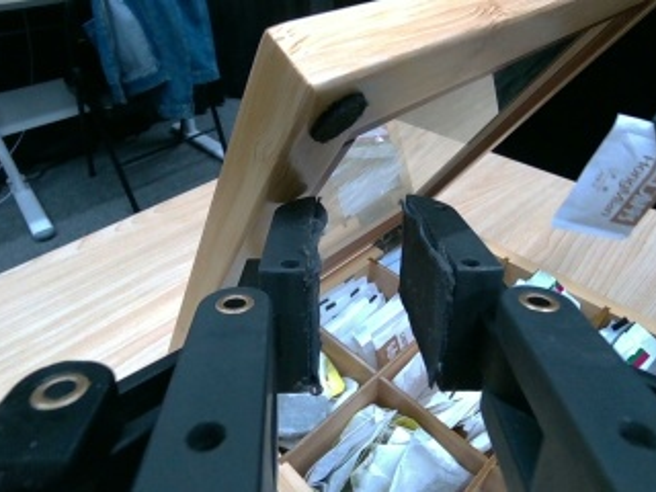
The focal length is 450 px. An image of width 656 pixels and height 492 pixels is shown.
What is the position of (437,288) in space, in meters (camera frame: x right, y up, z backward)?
(0.021, -0.008, -0.086)

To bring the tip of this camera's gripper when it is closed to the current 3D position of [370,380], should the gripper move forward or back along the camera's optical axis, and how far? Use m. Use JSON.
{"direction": "forward", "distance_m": 0.130}

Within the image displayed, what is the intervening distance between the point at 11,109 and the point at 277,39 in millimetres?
2077

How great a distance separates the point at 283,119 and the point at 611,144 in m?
0.206

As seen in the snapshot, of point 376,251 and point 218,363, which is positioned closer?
point 218,363

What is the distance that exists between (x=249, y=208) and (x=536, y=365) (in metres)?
0.072

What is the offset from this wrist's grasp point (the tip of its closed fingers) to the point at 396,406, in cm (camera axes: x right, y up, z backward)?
(2.6, -8.4, -12.6)

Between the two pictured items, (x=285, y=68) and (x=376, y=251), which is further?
(x=376, y=251)

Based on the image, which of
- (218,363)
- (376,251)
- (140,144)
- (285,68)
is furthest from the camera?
(140,144)

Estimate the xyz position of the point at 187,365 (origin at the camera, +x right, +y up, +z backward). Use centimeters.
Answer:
(-1.9, -1.6, -6.1)

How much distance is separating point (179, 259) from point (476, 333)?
15.62 inches

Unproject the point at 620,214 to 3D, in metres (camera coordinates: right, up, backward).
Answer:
(0.162, 0.018, -0.245)

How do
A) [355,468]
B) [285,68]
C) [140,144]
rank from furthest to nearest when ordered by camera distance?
[140,144] → [355,468] → [285,68]

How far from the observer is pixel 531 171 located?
0.572 metres

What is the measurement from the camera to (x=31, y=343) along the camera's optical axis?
360mm

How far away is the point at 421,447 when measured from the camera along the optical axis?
0.211 meters

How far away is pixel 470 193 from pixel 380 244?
245 mm

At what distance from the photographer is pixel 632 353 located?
10.10 inches

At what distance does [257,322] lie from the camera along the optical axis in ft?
0.227

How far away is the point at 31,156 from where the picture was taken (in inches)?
75.21

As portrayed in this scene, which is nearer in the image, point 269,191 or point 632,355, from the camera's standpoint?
point 269,191

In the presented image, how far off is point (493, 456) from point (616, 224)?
14.6 centimetres

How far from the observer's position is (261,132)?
94 mm

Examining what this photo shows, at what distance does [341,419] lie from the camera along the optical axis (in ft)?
0.757

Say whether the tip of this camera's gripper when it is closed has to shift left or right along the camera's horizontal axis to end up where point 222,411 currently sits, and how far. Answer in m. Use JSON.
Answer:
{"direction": "left", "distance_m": 0.023}

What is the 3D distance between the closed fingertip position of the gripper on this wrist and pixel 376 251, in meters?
0.215

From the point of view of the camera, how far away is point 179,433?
51 millimetres
